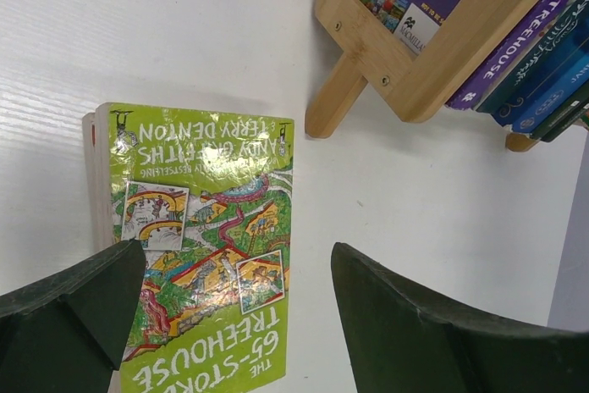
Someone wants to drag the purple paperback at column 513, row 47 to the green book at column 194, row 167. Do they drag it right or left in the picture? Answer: Left
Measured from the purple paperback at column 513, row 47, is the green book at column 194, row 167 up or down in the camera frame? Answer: Down
